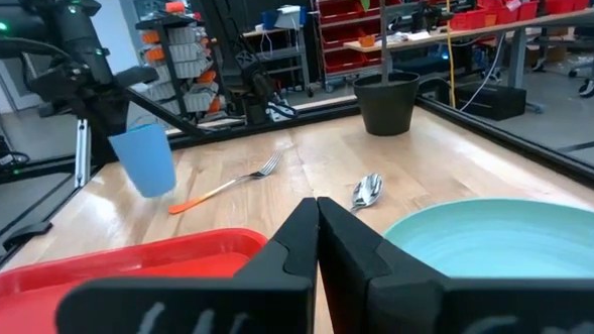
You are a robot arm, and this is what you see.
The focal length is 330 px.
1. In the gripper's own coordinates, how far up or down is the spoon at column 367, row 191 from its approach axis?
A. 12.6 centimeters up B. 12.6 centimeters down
B
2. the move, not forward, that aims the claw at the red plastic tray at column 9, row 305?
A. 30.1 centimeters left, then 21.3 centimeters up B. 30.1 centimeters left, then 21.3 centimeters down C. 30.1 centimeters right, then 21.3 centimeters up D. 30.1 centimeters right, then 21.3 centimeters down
B
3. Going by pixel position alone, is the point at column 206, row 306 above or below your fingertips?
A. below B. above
A
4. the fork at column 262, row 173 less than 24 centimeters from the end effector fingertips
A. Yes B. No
B
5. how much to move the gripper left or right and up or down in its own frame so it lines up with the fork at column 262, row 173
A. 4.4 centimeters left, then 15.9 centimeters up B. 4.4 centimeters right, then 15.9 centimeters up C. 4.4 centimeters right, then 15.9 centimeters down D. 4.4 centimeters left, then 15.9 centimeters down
D
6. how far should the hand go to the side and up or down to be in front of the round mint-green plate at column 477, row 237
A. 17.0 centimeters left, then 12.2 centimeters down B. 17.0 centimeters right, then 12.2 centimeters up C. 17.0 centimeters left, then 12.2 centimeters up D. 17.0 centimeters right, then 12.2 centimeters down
D
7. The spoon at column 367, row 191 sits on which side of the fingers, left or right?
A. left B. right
B
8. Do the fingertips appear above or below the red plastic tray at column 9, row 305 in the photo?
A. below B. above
B
